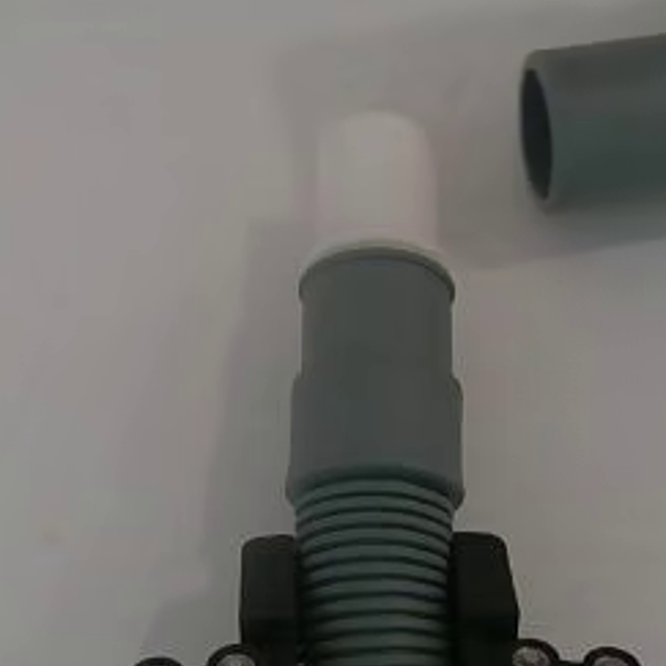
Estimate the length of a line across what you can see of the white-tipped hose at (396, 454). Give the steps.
Actual size ≈ 2.4 cm
Edges: (291, 457), (458, 453)
Size in the image = √((458 − 291)² + (457 − 453)²) = 167 px
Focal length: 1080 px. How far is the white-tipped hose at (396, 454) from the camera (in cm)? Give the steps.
Depth = focal length × actual size ÷ size in the image = 1080 × 2.4 ÷ 167 = 15.5 cm
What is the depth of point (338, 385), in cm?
15.5
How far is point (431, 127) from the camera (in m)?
0.180
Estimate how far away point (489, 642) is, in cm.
14.6
